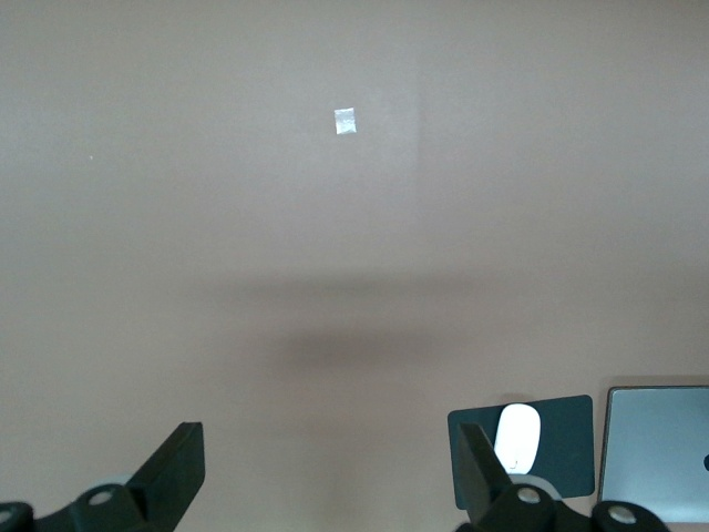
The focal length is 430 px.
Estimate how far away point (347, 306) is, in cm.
58.3
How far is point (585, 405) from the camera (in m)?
0.607
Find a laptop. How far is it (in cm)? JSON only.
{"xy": [656, 440], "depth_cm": 61.3}
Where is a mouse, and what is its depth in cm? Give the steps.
Position in the image: (521, 423)
Edge pixels: (497, 435), (537, 443)
Size in pixels = sqrt((537 - 497)**2 + (443 - 435)**2) = 41 px
True size ~ 5.8 cm
Depth = focal length * true size / size in pixels = 430 * 5.8 / 41 = 60.8 cm
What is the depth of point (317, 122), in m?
0.537
